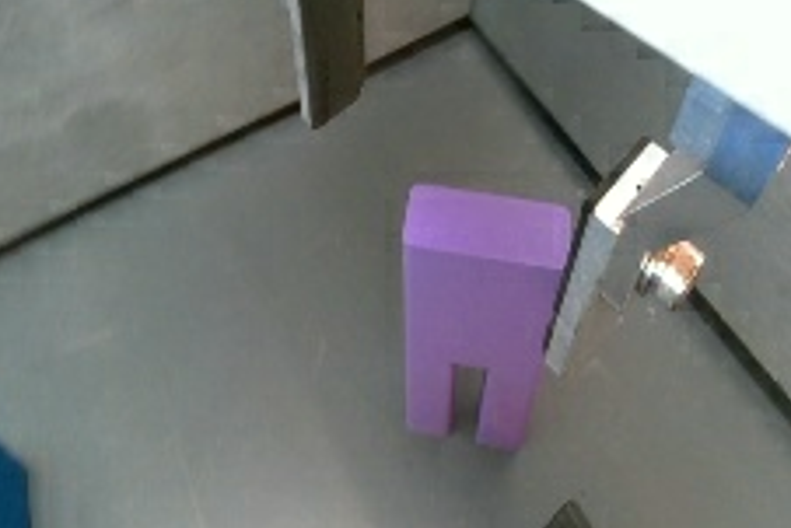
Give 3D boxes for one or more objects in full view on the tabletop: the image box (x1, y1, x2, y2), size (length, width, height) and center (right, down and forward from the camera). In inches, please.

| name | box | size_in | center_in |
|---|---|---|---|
| purple block | [402, 185, 570, 451] | [2.0, 0.9, 3.9] | [1.2, 1.1, 8.4] |

